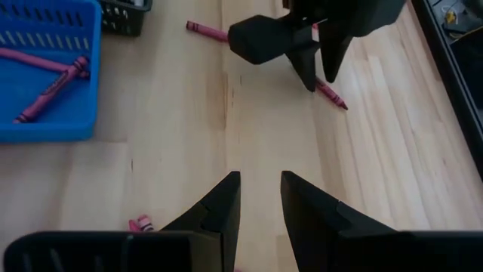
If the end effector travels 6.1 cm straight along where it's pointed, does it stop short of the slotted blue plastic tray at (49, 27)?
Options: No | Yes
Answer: Yes
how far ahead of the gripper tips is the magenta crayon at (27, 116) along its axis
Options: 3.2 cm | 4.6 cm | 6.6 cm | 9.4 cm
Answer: 9.4 cm
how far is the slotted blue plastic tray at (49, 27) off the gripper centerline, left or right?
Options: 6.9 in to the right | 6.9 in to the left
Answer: 6.9 in to the left
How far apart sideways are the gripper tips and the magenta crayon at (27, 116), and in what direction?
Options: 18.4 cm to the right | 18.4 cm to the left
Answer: 18.4 cm to the left
